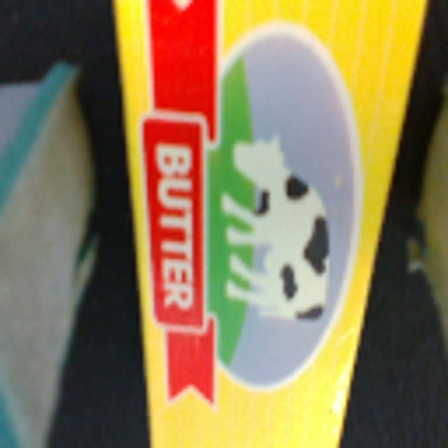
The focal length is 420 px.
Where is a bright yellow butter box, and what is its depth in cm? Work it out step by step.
Location: (264, 134)
Opposite edges: (138, 224), (379, 224)
Size in pixels = 379 - 138 = 241 px
Physical size: about 3.9 cm
Distance = focal length * physical size / size in pixels = 420 * 3.9 / 241 = 6.8 cm
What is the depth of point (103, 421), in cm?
11.5
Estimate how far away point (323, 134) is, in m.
0.062
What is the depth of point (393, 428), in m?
0.107
